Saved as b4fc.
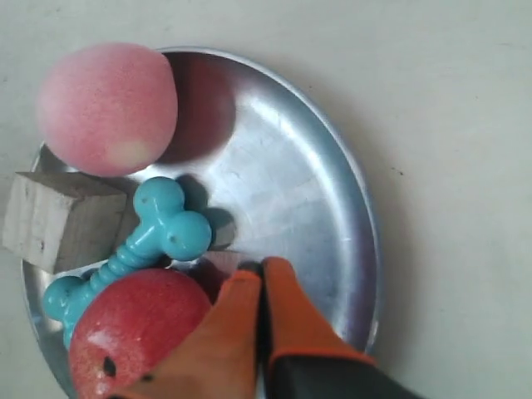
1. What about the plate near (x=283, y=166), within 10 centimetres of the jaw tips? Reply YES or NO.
NO
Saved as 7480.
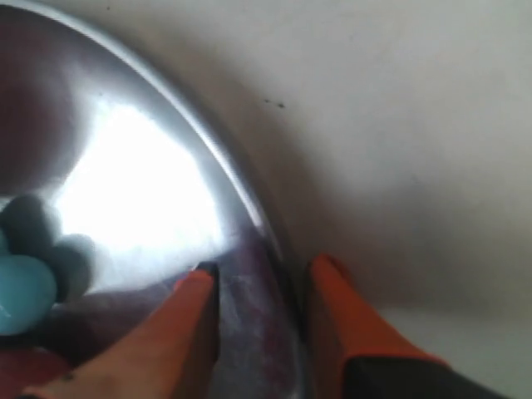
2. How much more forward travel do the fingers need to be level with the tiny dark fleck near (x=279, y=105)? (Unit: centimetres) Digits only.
3.2
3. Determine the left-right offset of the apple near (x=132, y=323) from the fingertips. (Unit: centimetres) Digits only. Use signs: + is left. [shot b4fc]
+6.5
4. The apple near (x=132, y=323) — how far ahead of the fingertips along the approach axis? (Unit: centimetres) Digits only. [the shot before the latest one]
6.8
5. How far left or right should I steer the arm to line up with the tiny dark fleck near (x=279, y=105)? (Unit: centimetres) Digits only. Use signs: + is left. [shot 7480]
-0.6
